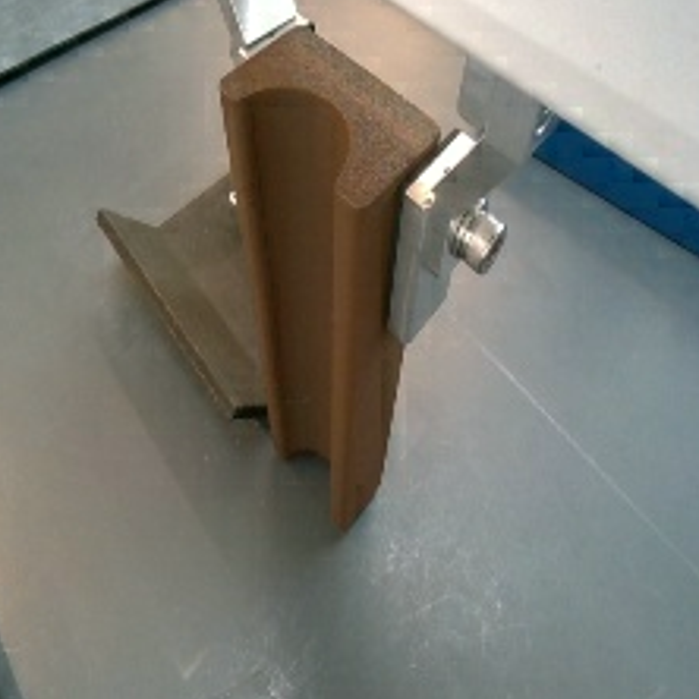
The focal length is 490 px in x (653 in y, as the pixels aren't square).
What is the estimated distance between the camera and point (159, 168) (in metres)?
0.315

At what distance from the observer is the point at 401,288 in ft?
0.404

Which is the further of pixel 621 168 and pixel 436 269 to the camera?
pixel 621 168

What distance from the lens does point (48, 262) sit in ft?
0.917

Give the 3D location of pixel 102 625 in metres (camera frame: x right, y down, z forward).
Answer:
(-0.106, 0.089, 0.206)

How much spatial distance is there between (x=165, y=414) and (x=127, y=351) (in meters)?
0.038

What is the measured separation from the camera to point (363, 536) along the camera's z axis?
0.229 meters

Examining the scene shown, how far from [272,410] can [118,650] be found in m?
0.099

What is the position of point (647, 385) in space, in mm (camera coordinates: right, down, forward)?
(160, 14, 272)

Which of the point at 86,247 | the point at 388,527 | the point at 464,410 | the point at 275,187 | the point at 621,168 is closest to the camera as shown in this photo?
the point at 275,187

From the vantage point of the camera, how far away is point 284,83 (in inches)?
4.53

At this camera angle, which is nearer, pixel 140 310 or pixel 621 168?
pixel 140 310

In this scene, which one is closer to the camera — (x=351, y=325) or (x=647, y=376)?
(x=351, y=325)

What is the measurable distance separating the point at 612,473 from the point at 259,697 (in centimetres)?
18.4

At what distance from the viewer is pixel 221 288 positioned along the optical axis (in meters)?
0.272

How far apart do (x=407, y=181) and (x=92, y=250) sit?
0.803 ft

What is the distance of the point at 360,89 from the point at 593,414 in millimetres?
206

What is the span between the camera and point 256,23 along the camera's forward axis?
12.6 cm

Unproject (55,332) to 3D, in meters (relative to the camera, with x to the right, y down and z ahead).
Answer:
(-0.163, -0.007, 0.261)

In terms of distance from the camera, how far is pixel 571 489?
9.66 inches

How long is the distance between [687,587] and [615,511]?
0.036 m

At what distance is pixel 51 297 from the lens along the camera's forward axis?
0.270 metres

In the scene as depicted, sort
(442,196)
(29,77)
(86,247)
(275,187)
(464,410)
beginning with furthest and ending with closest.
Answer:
(29,77)
(86,247)
(464,410)
(275,187)
(442,196)
